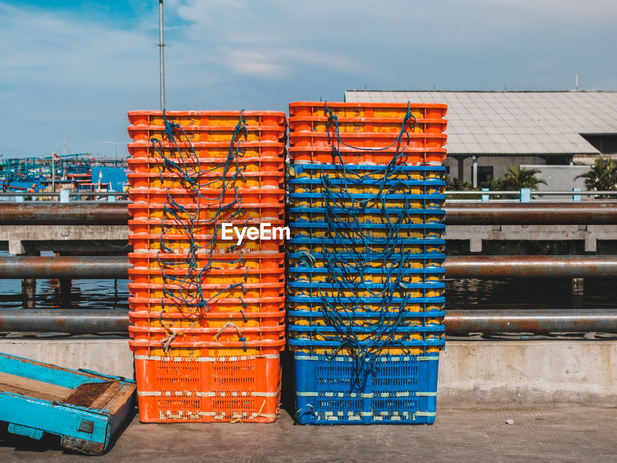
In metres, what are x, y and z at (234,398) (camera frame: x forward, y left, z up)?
(4.27, 0.56, -1.27)

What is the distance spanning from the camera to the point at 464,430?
408 centimetres

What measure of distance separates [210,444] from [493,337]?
959cm

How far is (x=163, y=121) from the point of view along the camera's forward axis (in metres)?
4.20

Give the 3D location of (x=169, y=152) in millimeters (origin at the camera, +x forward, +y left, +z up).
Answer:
(4212, 1043, 591)

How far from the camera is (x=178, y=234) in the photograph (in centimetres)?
421

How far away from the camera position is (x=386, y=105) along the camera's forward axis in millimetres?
4128

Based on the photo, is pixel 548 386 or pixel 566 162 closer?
pixel 548 386

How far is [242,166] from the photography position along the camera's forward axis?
13.8 ft

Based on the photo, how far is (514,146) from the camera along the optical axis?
39667 millimetres

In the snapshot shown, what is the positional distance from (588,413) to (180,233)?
11.4 ft

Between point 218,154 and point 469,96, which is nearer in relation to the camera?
point 218,154

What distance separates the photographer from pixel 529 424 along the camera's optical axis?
418 cm

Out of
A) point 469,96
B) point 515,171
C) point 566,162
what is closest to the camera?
point 515,171

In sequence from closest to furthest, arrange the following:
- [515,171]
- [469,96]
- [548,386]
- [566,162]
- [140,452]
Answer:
[140,452] < [548,386] < [515,171] < [566,162] < [469,96]

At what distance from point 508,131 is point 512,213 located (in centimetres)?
4034

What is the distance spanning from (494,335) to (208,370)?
943 cm

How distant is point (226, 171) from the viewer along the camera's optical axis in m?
4.17

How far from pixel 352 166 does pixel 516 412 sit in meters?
2.34

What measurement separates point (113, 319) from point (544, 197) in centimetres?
2622

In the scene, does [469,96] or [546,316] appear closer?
[546,316]

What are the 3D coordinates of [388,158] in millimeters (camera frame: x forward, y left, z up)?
(4218, -604, 551)

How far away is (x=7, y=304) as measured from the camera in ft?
59.8
